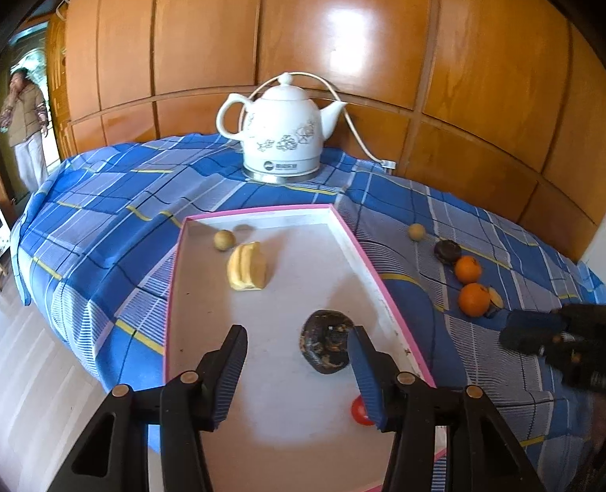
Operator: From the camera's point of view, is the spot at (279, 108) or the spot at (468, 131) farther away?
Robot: The spot at (468, 131), I'd say.
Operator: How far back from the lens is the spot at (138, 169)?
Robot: Depth: 46.4cm.
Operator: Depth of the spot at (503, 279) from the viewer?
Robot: Roughly 29.6cm from the viewpoint.
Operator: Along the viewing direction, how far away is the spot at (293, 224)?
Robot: Roughly 31.1cm from the viewpoint.
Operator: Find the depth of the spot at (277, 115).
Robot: Its depth is about 35.5cm.
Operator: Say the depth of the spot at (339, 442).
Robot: 12.8cm.
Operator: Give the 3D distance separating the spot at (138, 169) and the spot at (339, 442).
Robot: Around 62.8cm, point to point.
